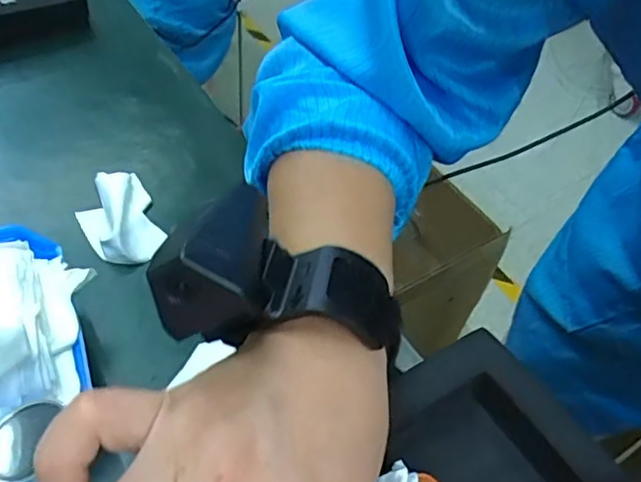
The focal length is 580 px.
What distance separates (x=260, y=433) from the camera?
0.574 ft

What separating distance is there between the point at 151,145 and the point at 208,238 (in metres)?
0.341

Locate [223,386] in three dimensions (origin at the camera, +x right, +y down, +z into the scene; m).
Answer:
(-0.032, 0.049, 0.193)

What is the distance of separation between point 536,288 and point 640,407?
0.160 meters

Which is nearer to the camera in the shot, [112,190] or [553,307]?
[112,190]

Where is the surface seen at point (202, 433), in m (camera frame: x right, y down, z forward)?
(-0.036, 0.058, 0.175)

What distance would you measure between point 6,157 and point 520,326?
565mm

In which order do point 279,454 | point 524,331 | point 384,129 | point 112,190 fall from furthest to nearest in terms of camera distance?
1. point 524,331
2. point 112,190
3. point 384,129
4. point 279,454

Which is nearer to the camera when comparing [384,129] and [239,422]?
[239,422]

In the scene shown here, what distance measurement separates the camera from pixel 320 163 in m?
0.269

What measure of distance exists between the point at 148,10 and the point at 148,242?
0.691 m

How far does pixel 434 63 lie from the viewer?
0.906 feet

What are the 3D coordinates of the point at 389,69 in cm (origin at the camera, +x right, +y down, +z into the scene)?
(3.2, -8.0, 26.9)

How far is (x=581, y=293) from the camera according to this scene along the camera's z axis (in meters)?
0.555

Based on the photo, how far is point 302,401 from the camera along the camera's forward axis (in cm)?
18.8

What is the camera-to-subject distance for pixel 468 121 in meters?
0.304

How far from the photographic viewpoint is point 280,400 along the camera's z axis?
0.614 ft

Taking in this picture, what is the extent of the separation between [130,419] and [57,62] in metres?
0.486

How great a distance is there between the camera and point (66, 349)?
322 mm

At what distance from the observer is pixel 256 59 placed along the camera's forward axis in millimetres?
1280

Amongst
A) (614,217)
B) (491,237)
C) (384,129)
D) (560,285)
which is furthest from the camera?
(491,237)

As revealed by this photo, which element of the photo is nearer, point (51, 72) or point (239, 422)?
point (239, 422)

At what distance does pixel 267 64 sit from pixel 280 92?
0.037 metres
